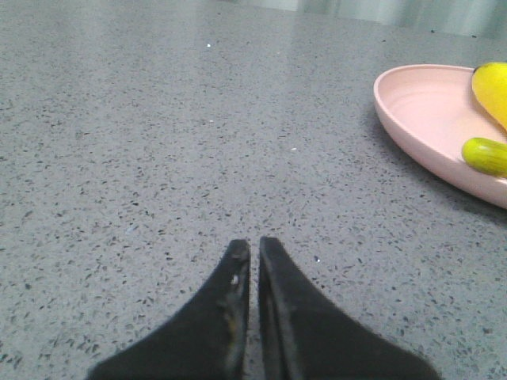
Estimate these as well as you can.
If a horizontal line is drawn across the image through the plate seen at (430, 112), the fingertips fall below it.
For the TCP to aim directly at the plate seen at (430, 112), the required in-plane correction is 15 cm right and 1 cm up.
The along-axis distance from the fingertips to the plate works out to 22 cm.
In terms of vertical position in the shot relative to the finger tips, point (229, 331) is further down.
